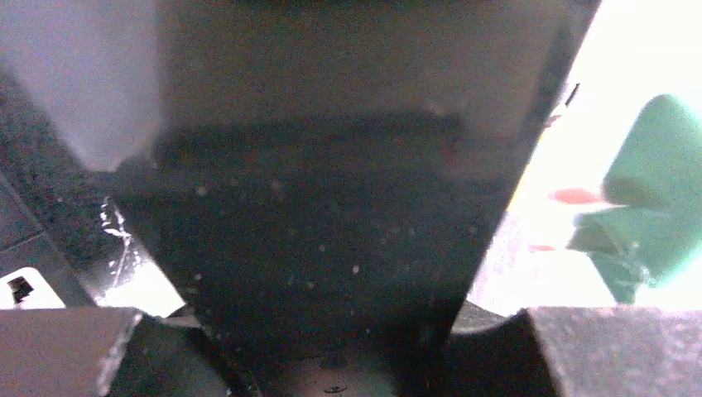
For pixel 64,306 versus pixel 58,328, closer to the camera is pixel 58,328.
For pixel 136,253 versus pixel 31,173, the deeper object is pixel 136,253.
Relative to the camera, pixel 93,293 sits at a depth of 0.152m.
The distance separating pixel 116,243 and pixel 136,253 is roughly 0.010m.
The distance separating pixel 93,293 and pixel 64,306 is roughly 0.040m.
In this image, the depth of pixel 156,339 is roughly 0.032m.
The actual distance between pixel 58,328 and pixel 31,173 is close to 0.138m.
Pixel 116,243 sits 0.156m from the camera.
